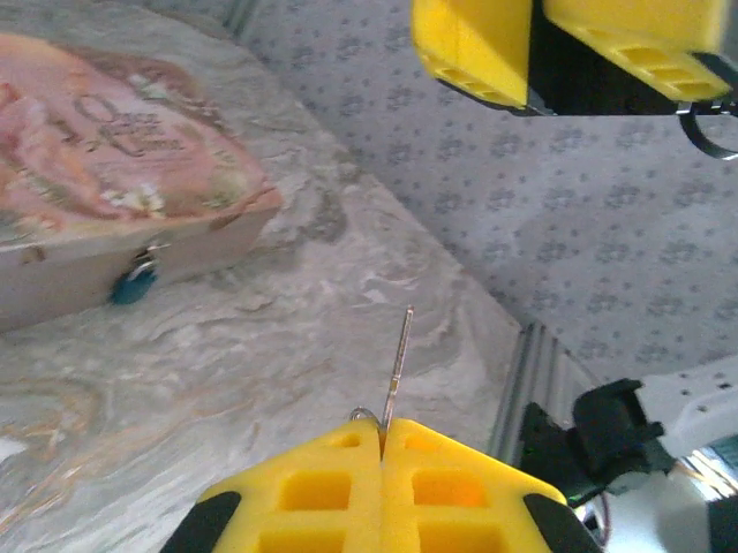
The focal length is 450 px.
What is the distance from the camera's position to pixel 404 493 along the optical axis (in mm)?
64

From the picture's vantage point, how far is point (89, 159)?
285mm

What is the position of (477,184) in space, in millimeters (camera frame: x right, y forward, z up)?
(166, 728, 149)

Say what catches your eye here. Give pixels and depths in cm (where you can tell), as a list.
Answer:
- padlock (133, 282): 30.9 cm
- marbled table (299, 334): 42.2 cm
- pink box (104, 161): 29.2 cm
- key (398, 363)

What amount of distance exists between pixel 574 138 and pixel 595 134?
2.7 cm

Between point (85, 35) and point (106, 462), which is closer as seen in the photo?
point (106, 462)

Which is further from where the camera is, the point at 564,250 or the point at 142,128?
the point at 564,250

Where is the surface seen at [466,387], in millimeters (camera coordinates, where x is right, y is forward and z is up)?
(108, 531, -130)

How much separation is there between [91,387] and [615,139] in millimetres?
674

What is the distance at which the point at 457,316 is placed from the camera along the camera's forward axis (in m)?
0.62

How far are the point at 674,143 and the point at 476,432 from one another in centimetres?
46.8

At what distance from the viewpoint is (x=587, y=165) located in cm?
65.4

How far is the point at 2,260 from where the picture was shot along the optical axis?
0.22 metres

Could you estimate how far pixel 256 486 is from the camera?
0.215ft

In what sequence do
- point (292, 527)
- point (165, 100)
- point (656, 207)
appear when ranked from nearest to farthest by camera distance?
1. point (292, 527)
2. point (165, 100)
3. point (656, 207)

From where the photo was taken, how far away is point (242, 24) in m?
0.77

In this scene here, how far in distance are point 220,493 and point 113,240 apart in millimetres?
246

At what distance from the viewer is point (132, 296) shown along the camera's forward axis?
319 millimetres
